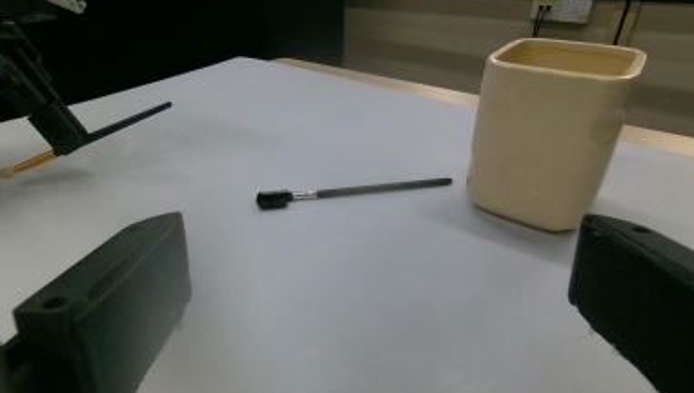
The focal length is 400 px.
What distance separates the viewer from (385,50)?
5.561 feet

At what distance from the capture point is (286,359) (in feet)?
0.658

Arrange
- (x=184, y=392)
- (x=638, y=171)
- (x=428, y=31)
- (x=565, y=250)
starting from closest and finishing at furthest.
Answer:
(x=184, y=392) → (x=565, y=250) → (x=638, y=171) → (x=428, y=31)

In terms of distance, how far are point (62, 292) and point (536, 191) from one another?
0.261 m

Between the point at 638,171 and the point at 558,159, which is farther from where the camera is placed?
the point at 638,171

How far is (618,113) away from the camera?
22.2 cm

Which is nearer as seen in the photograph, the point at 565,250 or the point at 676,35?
the point at 565,250

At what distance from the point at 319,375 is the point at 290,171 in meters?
0.205

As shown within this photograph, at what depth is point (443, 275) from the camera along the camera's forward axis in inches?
9.71

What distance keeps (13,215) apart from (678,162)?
0.569 metres

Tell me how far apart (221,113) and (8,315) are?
1.029 feet

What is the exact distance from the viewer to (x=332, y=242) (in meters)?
0.276

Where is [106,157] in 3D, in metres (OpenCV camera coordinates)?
(-0.245, -0.040, 0.397)

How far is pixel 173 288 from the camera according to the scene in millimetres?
78

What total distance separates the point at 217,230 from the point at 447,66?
1.462m

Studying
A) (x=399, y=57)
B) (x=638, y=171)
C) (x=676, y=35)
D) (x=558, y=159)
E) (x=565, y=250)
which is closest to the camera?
(x=558, y=159)

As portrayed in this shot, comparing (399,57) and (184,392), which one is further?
(399,57)

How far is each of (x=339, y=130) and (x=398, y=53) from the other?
1.359 meters

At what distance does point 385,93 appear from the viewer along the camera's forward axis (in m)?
0.529

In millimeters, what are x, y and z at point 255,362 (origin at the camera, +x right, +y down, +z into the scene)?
(-46, 85, 199)

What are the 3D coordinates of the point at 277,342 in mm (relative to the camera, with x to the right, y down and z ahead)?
(-37, 78, 209)

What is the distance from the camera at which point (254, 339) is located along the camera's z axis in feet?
0.694

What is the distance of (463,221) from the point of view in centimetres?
29.2
